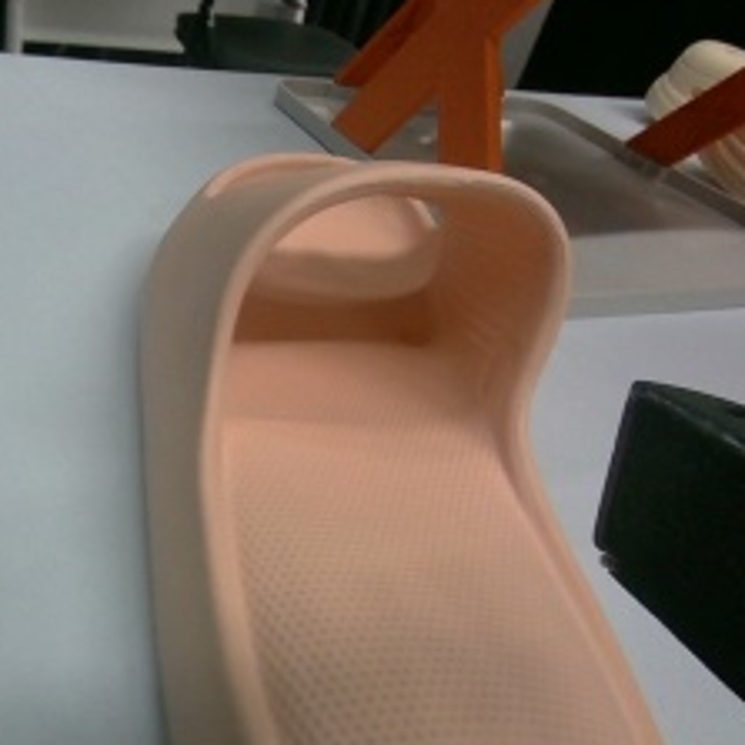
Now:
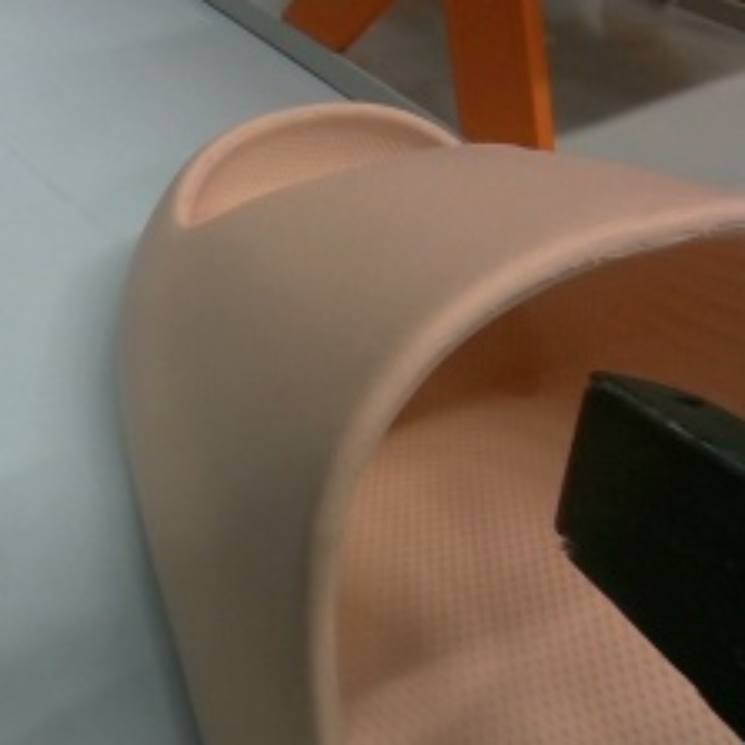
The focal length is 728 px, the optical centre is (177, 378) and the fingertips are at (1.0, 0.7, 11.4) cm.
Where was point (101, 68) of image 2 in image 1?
[191, 135]
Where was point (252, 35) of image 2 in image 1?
[308, 135]
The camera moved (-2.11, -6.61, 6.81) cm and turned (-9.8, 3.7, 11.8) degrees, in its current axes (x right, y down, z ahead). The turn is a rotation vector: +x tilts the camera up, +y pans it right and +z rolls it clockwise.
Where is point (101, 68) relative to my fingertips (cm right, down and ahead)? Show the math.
In image 1: (191, 135)
Lens distortion: small
With the camera's turn undone = (191, 135) rotated by (9.8, -3.7, -11.8) degrees = (76, -6)
Disparity in y = -6 - 68 = -74 px
Pixels from centre = -6 - 378 = -384 px
Depth = (focal length × move down - pixels from centre × move ahead) / disparity = (728 × (-6.61) - (-384) × 6.81) / (-74) = (-4812.08 - (-2615.04)) / (-74) = -2197.04 / (-74) = 29.7 cm
Right of the camera = (x - centre x) × depth / focal length = (101 - 177) × 29.7 / 728 = -3.1 cm
Down from the camera = (y - centre y) × depth / focal length = (68 - 378) × 29.7 / 728 = -12.6 cm
Offset = (right, down, depth) - fingertips = (-3.1, -12.6, 29.7) - (1.0, 0.7, 11.4) = (-4.1, -13.3, 18.3) cm
Would closing now pinch that exact spot? no
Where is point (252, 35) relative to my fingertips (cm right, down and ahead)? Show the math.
In image 1: (308, 135)
Lens distortion: small
With the camera's turn undone = (308, 135) rotated by (9.8, -3.7, -11.8) degrees = (199, -29)
Disparity in y = -29 - 35 = -64 px
Pixels from centre = -29 - 378 = -407 px
Depth = (focal length × move down - pixels from centre × move ahead) / disparity = (728 × (-6.61) - (-407) × 6.81) / (-64) = (-4812.08 - (-2771.67)) / (-64) = -2040.41 / (-64) = 31.9 cm
Right of the camera ≈ 3.3 cm
Down from the camera ≈ -15.2 cm
Offset = (right, down, depth) - fingertips = (3.3, -15.2, 31.9) - (1.0, 0.7, 11.4) = (2.3, -15.9, 20.5) cm
Would closing now pinch that exact spot? no
